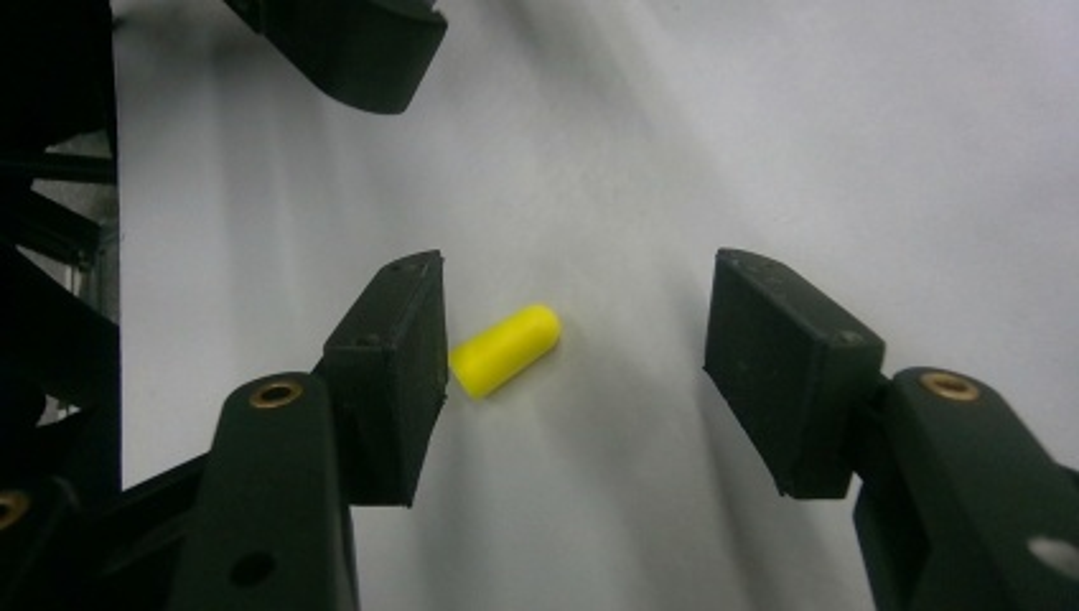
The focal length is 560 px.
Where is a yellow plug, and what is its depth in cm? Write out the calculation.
Location: (505, 350)
Edges: (459, 379), (557, 314)
Span in the image = sqrt((557 - 459)^2 + (379 - 314)^2) = 118 px
True span ≈ 2.5 cm
Depth = focal length * true span / span in the image = 560 * 2.5 / 118 = 11.9 cm
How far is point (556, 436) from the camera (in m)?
0.117
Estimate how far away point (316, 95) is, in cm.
17.9
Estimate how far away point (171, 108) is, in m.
0.196
